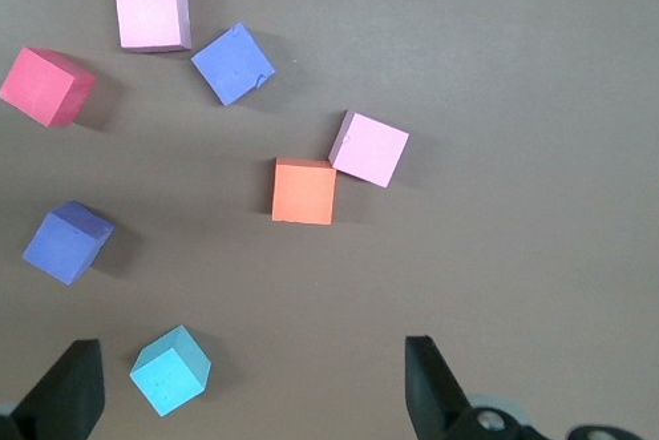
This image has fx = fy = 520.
Input: To crop away whatever lies beyond the red block at 44,84, on the side opposite the pink block at 367,150, which edge of the image would you trim, left or right?
Output: Left.
Input: Which direction should a lid resting on the red block at 44,84 be shifted in the image to cover the orange block at 304,184 instead, left or right?
Output: Right.
Input: Scanning the photo from top to bottom, do you reach the red block at 44,84 before the orange block at 304,184?
Output: Yes.
